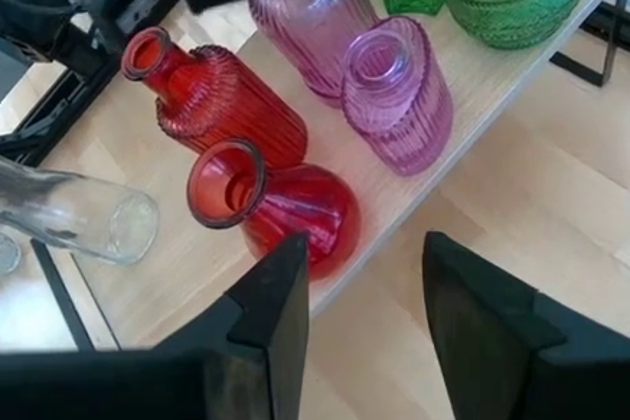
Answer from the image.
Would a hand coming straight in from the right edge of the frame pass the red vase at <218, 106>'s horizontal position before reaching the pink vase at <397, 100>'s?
No.
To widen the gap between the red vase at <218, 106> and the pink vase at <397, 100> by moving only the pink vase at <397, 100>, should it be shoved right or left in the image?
Right.
